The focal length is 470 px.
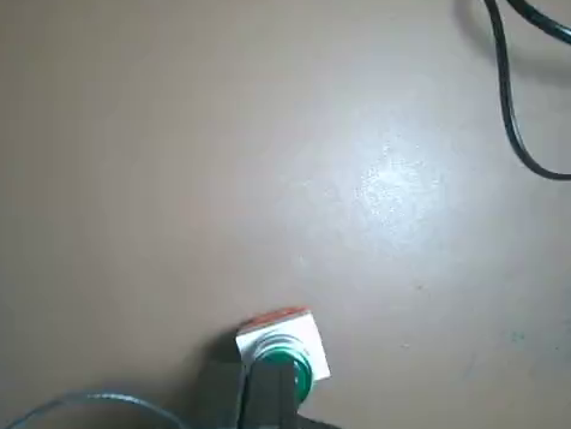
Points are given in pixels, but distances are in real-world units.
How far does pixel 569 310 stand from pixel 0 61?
1.123 feet

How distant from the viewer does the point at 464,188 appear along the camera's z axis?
256mm

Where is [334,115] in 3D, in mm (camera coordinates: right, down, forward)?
(26, -53, 255)

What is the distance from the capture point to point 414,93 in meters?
0.256

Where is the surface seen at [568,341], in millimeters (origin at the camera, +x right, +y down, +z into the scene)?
(158, 71, 256)

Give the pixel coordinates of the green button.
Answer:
[305, 379]

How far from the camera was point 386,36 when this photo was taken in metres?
0.256

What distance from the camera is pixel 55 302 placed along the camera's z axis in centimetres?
25.4

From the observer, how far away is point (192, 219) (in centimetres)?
25.5

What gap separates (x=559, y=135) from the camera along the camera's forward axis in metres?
0.256

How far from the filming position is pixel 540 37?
0.256 m

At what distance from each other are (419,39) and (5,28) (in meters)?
0.225

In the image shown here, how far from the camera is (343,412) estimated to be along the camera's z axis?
10.02 inches

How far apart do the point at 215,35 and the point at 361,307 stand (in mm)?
168

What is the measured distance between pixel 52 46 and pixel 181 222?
0.119m
